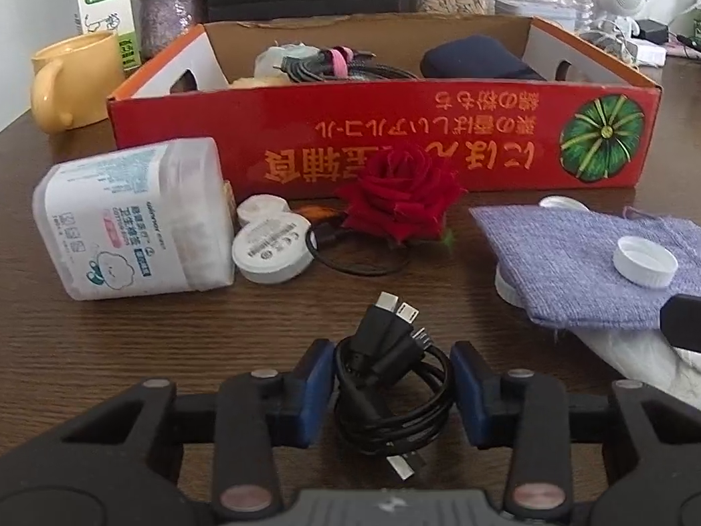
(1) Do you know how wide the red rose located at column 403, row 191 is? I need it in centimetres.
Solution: 4.6
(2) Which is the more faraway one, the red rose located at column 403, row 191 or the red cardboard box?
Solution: red cardboard box
